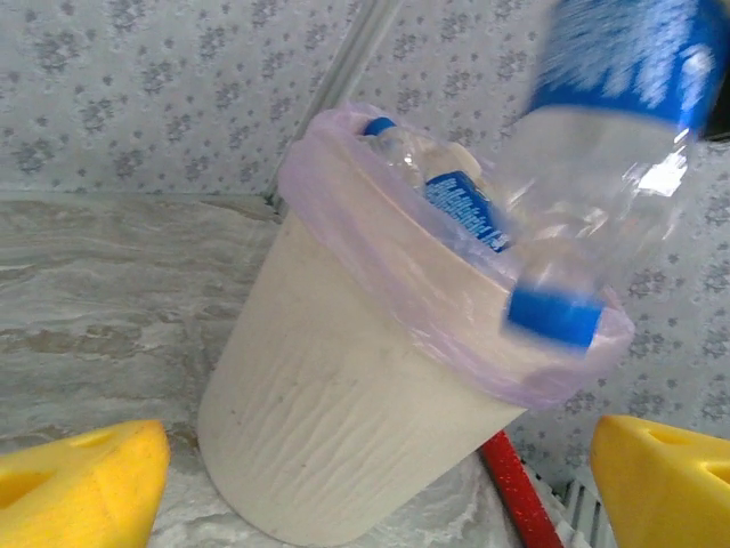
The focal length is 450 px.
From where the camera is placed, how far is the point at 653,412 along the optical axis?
608 mm

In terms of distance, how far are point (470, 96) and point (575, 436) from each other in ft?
1.811

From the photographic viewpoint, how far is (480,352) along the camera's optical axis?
23.6cm

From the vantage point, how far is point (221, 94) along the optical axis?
66.0cm

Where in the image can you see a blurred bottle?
(610,148)

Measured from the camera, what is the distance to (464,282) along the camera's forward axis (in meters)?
0.219

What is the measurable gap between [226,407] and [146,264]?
0.880 feet

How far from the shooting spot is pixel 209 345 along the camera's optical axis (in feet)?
1.629

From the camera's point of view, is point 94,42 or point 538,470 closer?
point 94,42

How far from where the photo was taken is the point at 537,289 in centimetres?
15.0

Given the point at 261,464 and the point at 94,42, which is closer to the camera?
the point at 261,464

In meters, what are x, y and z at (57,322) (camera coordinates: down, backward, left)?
(0.045, -0.414, 0.293)

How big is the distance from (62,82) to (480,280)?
0.531 metres

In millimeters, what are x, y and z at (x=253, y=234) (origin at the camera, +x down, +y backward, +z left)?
(-65, -726, 189)

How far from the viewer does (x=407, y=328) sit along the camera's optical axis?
0.234 m

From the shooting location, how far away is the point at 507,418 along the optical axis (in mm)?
293

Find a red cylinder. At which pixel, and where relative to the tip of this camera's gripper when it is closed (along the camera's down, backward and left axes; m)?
(516, 491), offset (0.231, -0.453, -0.178)

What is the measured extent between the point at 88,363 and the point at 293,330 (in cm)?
23.6

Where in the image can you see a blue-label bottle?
(462, 199)

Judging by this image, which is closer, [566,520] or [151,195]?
[566,520]

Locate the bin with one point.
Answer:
[343, 400]
